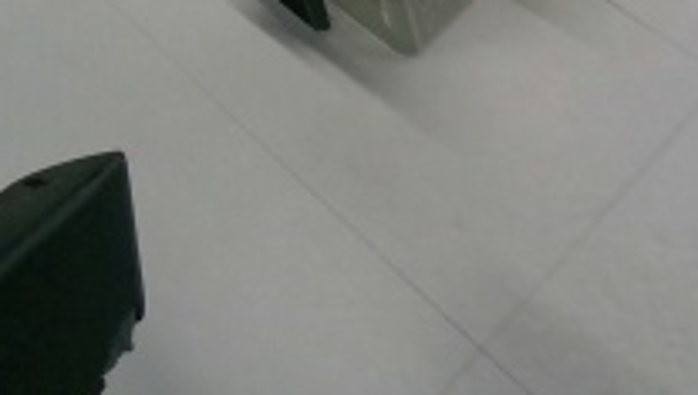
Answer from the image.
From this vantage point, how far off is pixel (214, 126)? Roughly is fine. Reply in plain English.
I'd say 21 centimeters.
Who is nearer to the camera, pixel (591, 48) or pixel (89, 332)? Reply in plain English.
Pixel (89, 332) is closest.
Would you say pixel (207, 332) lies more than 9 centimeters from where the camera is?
Yes
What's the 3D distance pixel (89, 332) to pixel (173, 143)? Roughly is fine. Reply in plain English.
Close to 13 centimeters.
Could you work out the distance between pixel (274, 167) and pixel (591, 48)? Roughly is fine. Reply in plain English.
The distance is about 9 centimeters.
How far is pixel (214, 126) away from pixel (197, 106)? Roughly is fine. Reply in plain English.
Around 1 centimeter, point to point.
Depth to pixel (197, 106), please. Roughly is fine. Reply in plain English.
21 centimeters, roughly.
